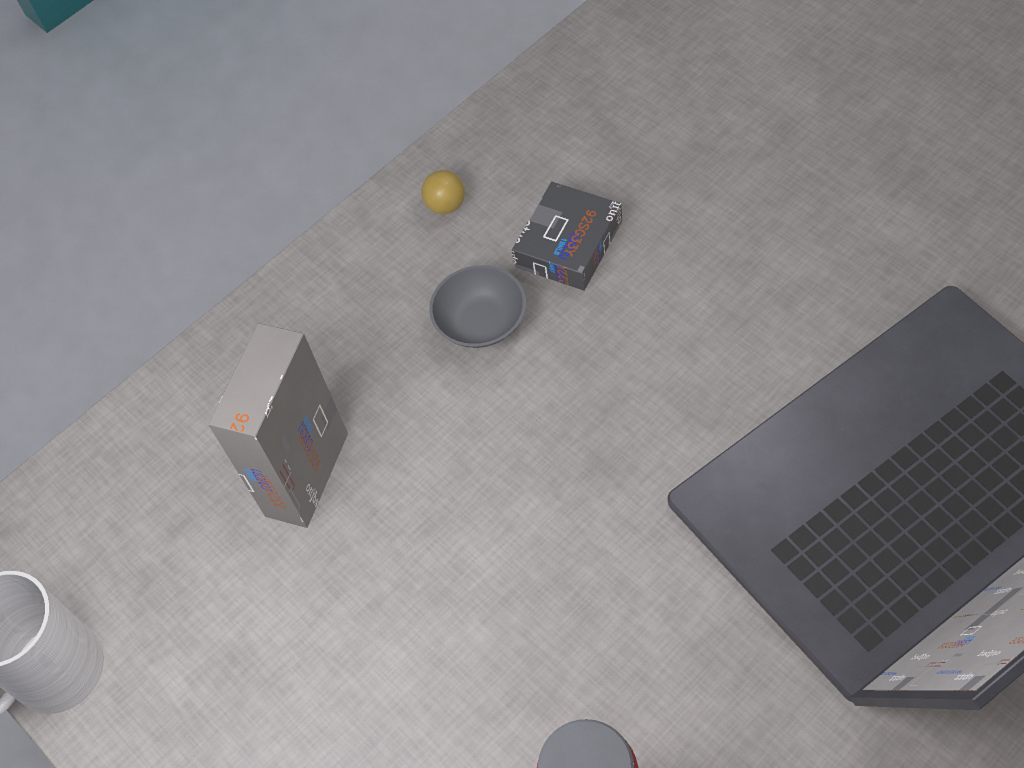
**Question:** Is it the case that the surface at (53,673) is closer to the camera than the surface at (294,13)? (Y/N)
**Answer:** Y.

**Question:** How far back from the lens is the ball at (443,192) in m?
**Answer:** About 1.30 m from the camera.

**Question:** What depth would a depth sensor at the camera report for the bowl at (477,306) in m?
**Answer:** Close to 1.27 m.

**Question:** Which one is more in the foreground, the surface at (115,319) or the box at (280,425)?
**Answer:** the box at (280,425)

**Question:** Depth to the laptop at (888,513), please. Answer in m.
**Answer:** That's 1.11 m.

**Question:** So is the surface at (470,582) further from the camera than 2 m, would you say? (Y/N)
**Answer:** N.

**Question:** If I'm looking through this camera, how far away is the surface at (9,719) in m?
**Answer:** Roughly 1.85 m from the viewpoint.

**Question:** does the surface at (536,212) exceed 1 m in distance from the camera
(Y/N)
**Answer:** Y.

